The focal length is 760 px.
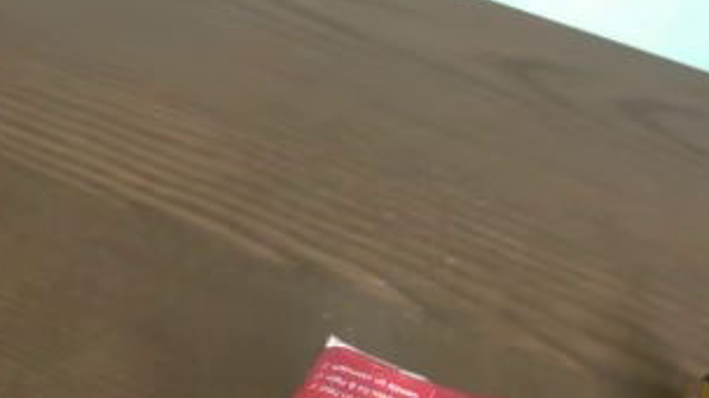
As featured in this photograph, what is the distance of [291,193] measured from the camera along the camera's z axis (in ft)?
1.24

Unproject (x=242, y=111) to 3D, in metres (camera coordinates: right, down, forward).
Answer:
(-0.061, -0.047, 0.422)

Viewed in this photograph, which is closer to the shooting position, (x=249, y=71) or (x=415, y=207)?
(x=415, y=207)

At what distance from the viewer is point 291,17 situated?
1.696 feet

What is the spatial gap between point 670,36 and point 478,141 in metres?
0.23

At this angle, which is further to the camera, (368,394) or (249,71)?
(249,71)

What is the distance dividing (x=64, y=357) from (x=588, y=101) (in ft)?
1.21

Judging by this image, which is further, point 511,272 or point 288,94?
point 288,94

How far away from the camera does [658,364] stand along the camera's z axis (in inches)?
13.05

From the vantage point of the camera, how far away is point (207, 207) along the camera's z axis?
0.36 meters

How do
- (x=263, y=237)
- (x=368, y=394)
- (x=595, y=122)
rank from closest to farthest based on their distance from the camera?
(x=368, y=394) < (x=263, y=237) < (x=595, y=122)

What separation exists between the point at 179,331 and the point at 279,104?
17.3 cm

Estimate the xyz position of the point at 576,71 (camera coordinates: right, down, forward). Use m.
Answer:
(0.158, -0.090, 0.538)

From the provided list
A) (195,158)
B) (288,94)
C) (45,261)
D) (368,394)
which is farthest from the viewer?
(288,94)

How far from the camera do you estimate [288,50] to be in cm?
48.3

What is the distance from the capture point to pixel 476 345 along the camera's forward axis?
0.32 m

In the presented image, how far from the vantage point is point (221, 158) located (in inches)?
15.21

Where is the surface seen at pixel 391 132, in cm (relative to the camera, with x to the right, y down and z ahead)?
(2.2, -3.7, 43.4)

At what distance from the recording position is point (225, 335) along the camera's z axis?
300 millimetres

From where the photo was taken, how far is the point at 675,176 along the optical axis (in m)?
0.46

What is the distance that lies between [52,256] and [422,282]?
15.8cm

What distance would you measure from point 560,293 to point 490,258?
0.04 m

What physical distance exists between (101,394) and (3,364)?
0.04 meters
